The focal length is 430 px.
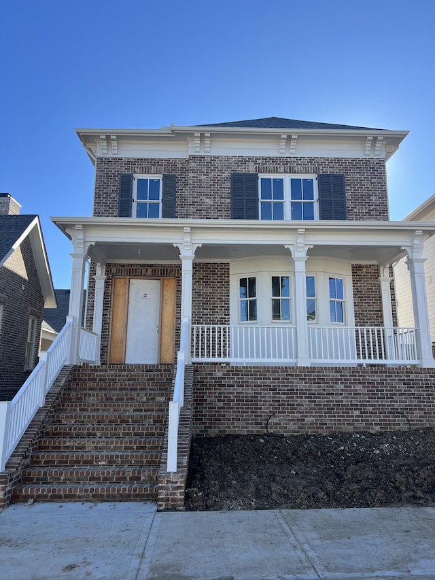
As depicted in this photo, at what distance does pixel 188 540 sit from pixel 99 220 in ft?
21.3

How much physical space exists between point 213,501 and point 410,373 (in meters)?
5.20

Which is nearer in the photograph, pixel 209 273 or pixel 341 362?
pixel 341 362

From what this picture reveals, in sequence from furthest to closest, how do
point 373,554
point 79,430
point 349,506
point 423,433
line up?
point 423,433 → point 79,430 → point 349,506 → point 373,554

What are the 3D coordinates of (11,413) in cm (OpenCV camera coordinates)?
(-269, 161, 568)

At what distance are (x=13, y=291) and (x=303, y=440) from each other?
8.29 metres

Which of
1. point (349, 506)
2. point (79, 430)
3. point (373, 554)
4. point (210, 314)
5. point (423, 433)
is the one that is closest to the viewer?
point (373, 554)

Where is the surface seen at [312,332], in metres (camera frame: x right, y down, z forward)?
(2.25, 0.99, 10.24)

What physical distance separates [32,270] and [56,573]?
10507 mm

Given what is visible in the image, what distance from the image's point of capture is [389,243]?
9.41 metres

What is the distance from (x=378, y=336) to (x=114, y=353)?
6475 mm

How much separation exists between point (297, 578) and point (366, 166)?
1033 cm

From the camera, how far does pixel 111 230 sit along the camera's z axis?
9273mm

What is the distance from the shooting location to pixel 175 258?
35.3 feet

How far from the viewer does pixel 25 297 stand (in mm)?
12297

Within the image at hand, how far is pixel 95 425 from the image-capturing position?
6.87 metres

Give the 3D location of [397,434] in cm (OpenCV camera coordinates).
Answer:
(329, 265, 794)

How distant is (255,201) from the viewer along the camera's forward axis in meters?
11.1

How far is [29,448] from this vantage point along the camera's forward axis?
235 inches

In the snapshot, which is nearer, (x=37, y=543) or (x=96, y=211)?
(x=37, y=543)

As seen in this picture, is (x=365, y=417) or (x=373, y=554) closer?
(x=373, y=554)

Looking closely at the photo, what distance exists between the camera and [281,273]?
1060 centimetres

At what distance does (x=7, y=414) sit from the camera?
5527mm
